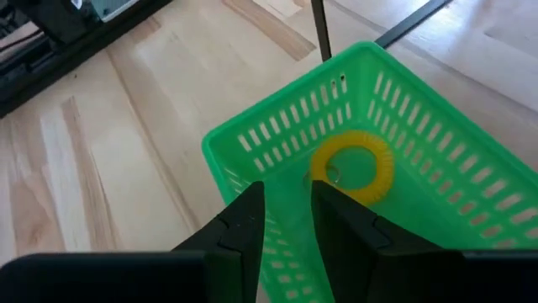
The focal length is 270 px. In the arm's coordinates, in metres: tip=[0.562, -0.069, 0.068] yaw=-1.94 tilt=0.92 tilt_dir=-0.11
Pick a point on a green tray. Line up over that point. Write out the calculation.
Green tray: at (268, 119)
Going straight down, the gripper lands at: (322, 236)
Error right in the image ≈ -0.018 m
Error up in the image ≈ 0.056 m
Image right, in the arm's axes = (cos(yaw), sin(yaw)) = (cos(-1.94), sin(-1.94)) = (-0.361, -0.933)
Image up, in the arm's axes = (-sin(yaw), cos(yaw)) = (0.933, -0.361)
Move = error right * image right + error up * image up = -0.018 * (-0.361, -0.933) + 0.056 * (0.933, -0.361) = (0.059, -0.003) m
New position = tip + move = (0.562, -0.069) + (0.059, -0.003) = (0.621, -0.072) m
Distance to move = sqrt(0.059^2 + (-0.003)^2) = 0.059 m
Lined up already (within 0.02 m)? 0.059 >= 0.02, so no
